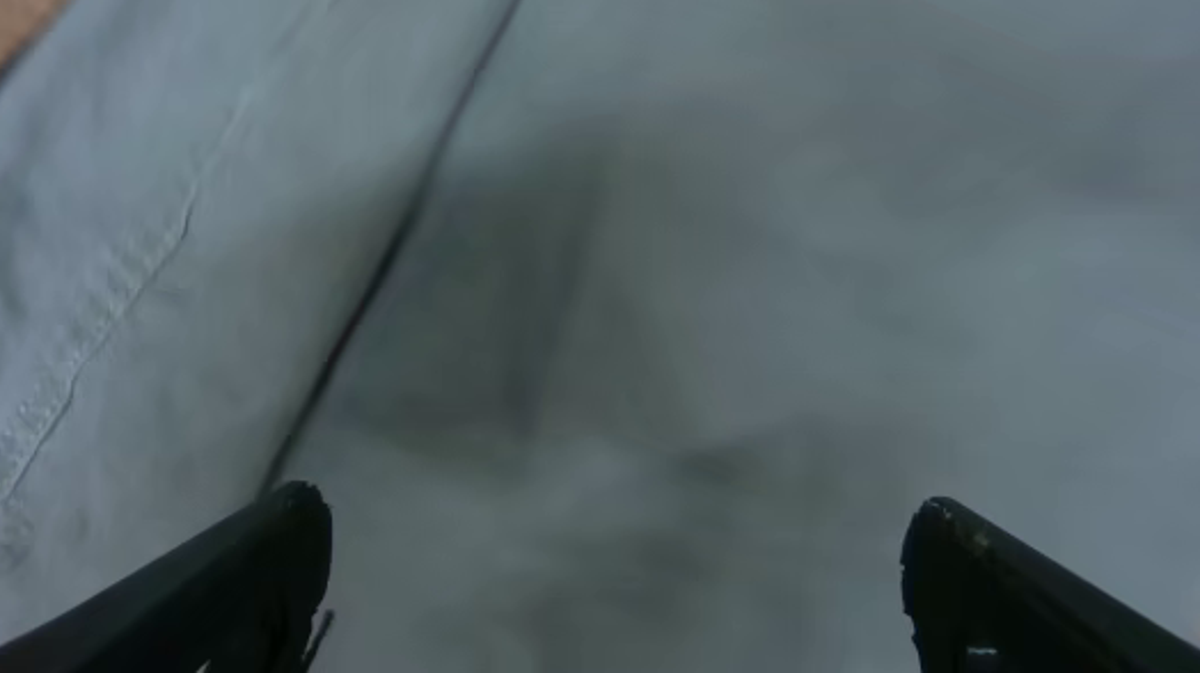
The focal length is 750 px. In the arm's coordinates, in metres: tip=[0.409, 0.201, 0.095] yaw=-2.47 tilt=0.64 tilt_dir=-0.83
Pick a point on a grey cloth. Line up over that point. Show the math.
Grey cloth: at (878, 239)
Going straight down, the gripper lands at: (631, 481)
Error right in the picture ≈ 0.049 m
Error up in the picture ≈ 0.047 m
Picture right, in the arm's axes = (cos(yaw), sin(yaw)) = (cos(-2.47), sin(-2.47)) = (-0.783, -0.622)
Picture up, in the arm's axes = (-sin(yaw), cos(yaw)) = (0.622, -0.783)
Move = error right × picture right + error up × picture up = 0.049 × (-0.783, -0.622) + 0.047 × (0.622, -0.783) = (-0.009, -0.067) m
Target = tip + move = (0.409, 0.201) + (-0.009, -0.067) = (0.400, 0.134) m
Length of the move = √((-0.009)² + (-0.067)²) = 0.068 m
Lined up before the move (within 0.02 m)? 0.068 ≥ 0.02, so no
